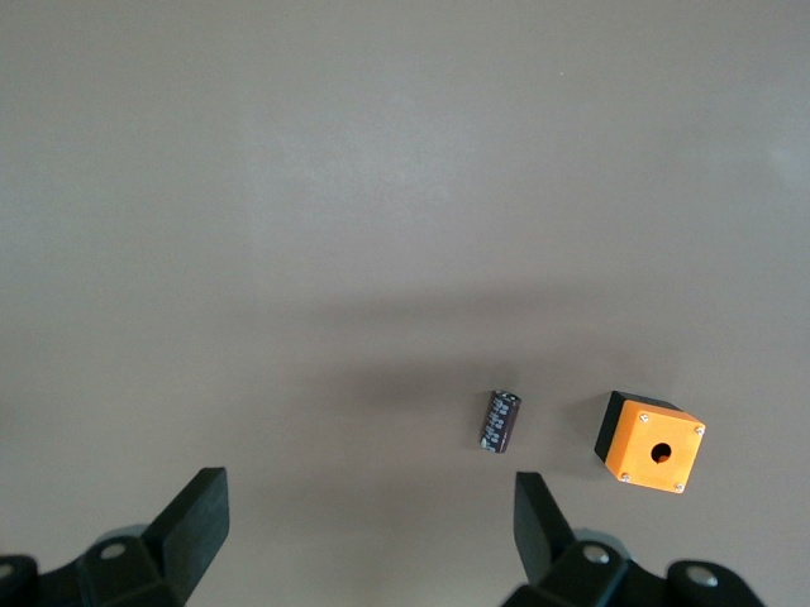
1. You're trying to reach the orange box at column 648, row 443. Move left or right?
Right
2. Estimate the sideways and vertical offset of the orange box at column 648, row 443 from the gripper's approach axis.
Right: 25.6 cm / down: 11.7 cm
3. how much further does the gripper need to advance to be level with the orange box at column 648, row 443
31.3 cm
